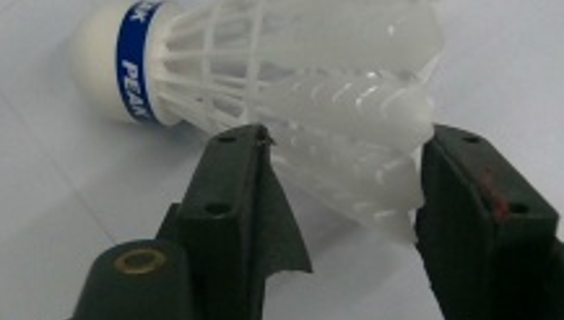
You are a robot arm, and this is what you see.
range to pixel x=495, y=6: 6 in
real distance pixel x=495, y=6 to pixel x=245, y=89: 3 in
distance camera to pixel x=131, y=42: 5 in
